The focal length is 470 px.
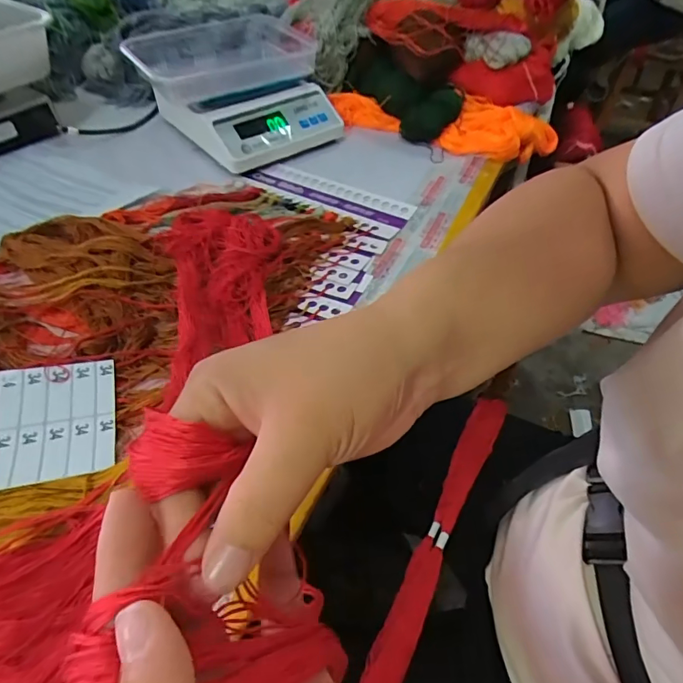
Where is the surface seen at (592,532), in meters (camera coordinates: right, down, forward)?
(0.166, 0.126, 0.307)

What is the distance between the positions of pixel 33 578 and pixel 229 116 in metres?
0.573

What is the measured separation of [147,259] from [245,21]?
518 mm

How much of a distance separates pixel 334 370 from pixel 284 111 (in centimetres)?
61.8

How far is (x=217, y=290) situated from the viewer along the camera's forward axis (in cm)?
44.5

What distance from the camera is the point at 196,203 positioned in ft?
1.832

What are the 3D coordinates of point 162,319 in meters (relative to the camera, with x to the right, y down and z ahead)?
(-0.163, -0.020, 0.434)

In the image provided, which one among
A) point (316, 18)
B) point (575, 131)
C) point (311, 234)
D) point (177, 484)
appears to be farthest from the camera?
point (575, 131)

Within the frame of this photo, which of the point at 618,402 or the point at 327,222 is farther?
the point at 327,222

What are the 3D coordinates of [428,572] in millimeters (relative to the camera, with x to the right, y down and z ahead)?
(79, 208, 422)

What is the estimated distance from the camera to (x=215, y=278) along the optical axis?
17.91 inches

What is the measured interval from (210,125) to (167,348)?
36.7 cm

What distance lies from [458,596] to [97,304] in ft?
1.589

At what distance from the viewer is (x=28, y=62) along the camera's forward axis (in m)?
0.683

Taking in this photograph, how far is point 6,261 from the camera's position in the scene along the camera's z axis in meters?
0.446

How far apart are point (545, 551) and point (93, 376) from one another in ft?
1.200

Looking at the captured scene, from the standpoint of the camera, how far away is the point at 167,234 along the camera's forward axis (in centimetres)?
49.1

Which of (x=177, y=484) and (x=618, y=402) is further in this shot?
(x=618, y=402)

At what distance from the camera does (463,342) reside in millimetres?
213

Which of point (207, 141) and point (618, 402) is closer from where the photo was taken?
point (618, 402)

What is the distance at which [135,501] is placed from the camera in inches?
6.12

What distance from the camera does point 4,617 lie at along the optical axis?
0.860 ft

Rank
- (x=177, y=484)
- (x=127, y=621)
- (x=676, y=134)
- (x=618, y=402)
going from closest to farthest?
(x=127, y=621) < (x=177, y=484) < (x=676, y=134) < (x=618, y=402)
